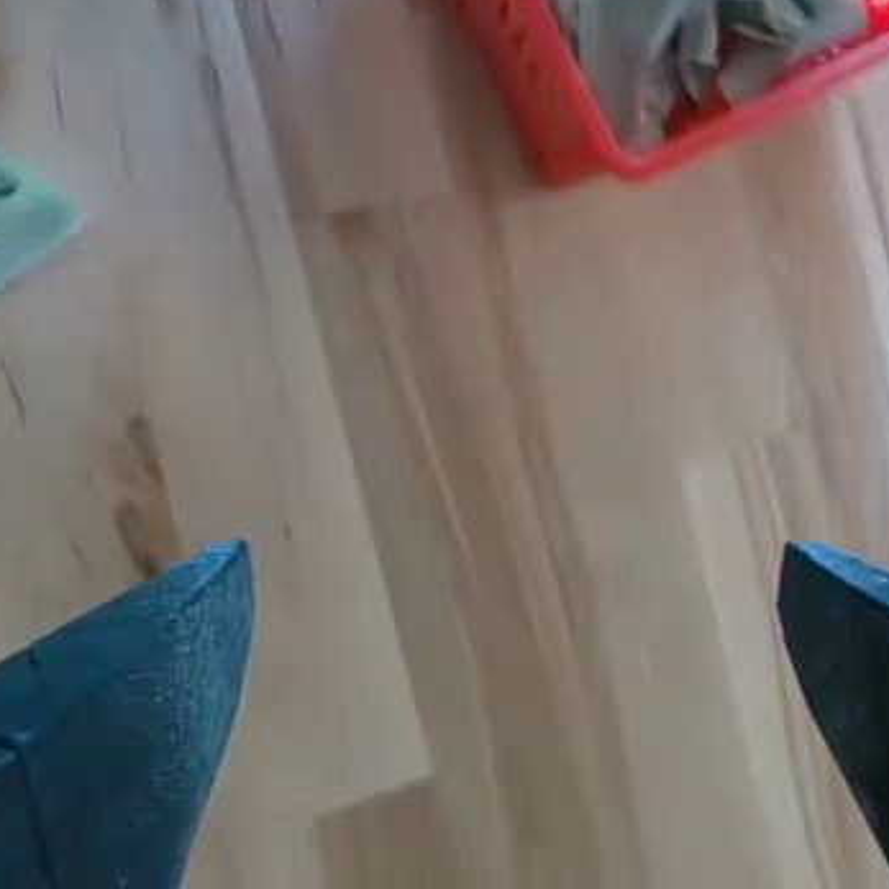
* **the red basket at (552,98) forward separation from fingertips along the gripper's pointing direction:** 10.3 cm
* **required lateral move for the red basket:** Right
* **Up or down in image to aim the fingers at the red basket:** Up
